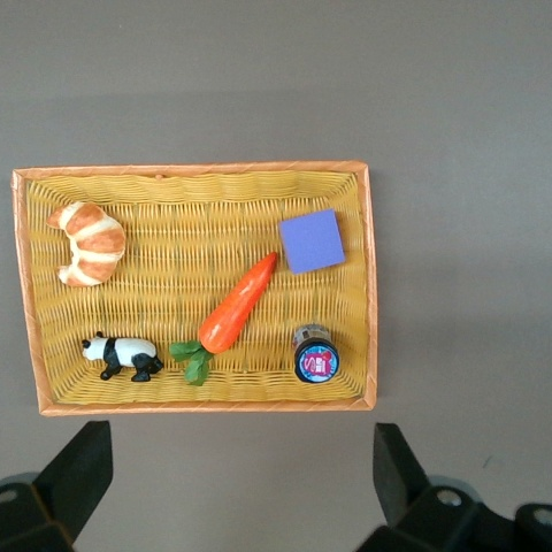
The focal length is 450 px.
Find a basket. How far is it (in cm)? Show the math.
Position in the image: (199, 223)
Endpoints: (23, 293), (375, 284)
Apparent span = sqrt((375 - 23)**2 + (293 - 284)**2) = 352 px
Real span ~ 39.4 cm
Depth = focal length * real span / apparent span = 450 * 39.4 / 352 = 50.4 cm
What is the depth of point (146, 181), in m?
0.500
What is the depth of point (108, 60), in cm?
53.1
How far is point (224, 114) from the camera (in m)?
0.539
